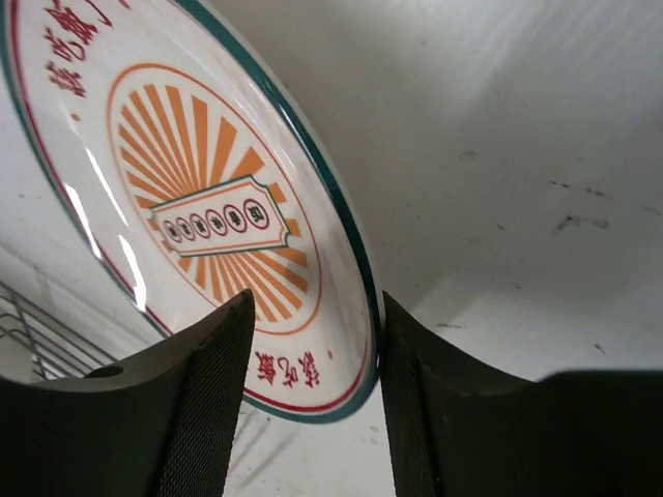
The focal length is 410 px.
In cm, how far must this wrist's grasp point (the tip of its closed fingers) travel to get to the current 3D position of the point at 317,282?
0.9

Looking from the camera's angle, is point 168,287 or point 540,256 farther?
point 168,287

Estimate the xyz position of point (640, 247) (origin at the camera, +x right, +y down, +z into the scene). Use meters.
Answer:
(0.093, -0.002, 0.121)

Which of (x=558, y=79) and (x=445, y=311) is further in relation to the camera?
(x=445, y=311)

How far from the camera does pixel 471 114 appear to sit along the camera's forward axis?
0.119 meters

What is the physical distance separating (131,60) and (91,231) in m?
0.108

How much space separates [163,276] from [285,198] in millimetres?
111

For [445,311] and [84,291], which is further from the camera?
[84,291]

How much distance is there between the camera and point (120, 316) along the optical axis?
318mm

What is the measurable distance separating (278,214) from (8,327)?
0.447 metres

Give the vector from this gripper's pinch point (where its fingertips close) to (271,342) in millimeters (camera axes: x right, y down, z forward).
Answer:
(-22, 24, 41)

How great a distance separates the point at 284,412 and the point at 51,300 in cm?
28.7

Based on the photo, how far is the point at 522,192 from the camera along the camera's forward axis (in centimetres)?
12.6

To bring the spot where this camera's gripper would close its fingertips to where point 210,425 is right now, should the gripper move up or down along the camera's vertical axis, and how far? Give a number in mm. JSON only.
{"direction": "down", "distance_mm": 24}

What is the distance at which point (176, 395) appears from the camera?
0.074 meters

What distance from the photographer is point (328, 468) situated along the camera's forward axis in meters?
0.325

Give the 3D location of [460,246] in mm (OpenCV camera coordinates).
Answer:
(47, -3, 148)

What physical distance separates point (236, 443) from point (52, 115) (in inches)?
12.59

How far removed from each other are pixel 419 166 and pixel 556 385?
4.22 inches

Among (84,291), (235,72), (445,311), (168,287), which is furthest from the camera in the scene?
(84,291)

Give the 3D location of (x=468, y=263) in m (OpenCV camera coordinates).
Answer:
(0.051, 0.003, 0.150)

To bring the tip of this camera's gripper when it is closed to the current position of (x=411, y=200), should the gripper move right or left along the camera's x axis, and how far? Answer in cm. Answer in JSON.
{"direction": "right", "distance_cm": 3.5}

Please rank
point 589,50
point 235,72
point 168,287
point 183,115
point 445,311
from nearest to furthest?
point 589,50 < point 235,72 < point 183,115 < point 445,311 < point 168,287

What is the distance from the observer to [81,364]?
0.448 m

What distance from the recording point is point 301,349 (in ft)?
0.586

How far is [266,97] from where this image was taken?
0.117 meters

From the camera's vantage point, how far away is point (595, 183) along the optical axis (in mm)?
116
